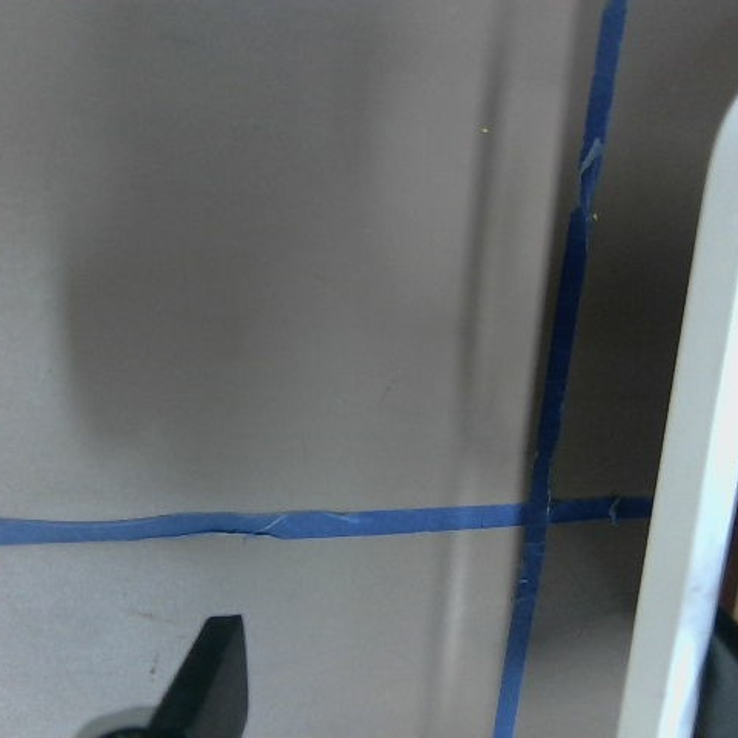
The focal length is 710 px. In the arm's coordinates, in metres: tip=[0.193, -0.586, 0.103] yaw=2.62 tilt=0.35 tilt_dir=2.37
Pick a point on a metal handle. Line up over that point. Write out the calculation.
Metal handle: pixel (720, 385)
Where the gripper would land: (337, 474)
Gap right in the picture: about 0.040 m
Gap up in the picture: about 0.059 m
Picture right, in the arm's axes = (cos(yaw), sin(yaw)) = (cos(2.62), sin(2.62)) = (-0.867, 0.498)
Picture up, in the arm's axes = (-sin(yaw), cos(yaw)) = (-0.498, -0.867)
Move = gap right * picture right + gap up * picture up = 0.040 * (-0.867, 0.498) + 0.059 * (-0.498, -0.867) = (-0.064, -0.031) m
Target = tip + move = (0.193, -0.586) + (-0.064, -0.031) = (0.129, -0.617) m
Distance to move = sqrt((-0.064)^2 + (-0.031)^2) = 0.071 m
Lined up before moving (within 0.02 m)? 0.071 >= 0.02, so no
